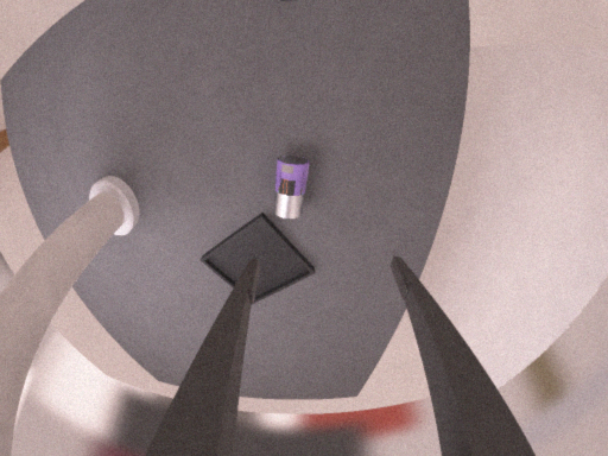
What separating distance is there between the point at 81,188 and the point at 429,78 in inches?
19.78

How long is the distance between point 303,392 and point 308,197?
2.268 feet

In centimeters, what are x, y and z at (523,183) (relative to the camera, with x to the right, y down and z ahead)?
(49.4, -10.0, 36.5)

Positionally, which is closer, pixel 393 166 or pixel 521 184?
pixel 393 166

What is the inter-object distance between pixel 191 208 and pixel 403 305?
386 mm

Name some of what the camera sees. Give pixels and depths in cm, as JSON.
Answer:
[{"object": "battery", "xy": [290, 185], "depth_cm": 23.2}, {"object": "tray", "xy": [270, 251], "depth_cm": 31.5}]

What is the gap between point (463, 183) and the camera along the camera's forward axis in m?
0.607

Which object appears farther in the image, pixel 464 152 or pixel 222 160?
pixel 464 152

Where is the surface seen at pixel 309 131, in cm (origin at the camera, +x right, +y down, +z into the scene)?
(0.6, -10.1, 23.4)

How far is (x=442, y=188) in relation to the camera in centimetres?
26.8

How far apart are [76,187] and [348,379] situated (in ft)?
2.593

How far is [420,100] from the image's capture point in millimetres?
210

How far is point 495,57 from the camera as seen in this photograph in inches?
13.69

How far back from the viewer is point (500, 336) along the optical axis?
1.340 feet

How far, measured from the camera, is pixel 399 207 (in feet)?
0.931

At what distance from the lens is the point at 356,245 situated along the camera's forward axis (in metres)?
0.315

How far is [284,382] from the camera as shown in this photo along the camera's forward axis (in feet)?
1.960

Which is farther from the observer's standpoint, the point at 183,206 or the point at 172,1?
the point at 183,206
